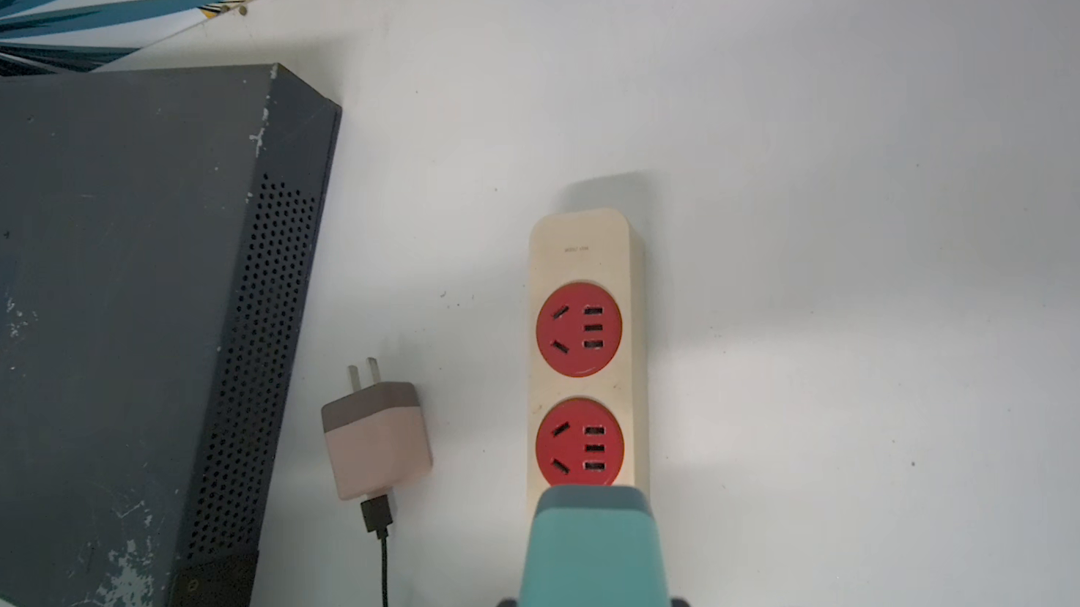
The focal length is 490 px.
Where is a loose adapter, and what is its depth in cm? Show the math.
Location: (376, 444)
Edges: (365, 387), (388, 493)
Size in the image = sqrt((388 - 365)**2 + (493 - 387)**2) = 108 px
Actual size ~ 4.8 cm
Depth = focal length * actual size / size in the image = 490 * 4.8 / 108 = 21.8 cm
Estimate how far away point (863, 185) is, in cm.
20.7
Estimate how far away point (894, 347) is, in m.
0.197
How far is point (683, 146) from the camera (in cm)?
23.2
